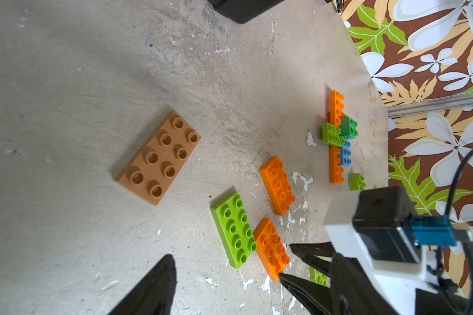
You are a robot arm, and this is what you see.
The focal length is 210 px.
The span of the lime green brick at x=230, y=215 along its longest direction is 6.4 centimetres.
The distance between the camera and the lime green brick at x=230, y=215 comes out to 19.5 centimetres.
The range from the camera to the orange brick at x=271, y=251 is 23.9 centimetres.
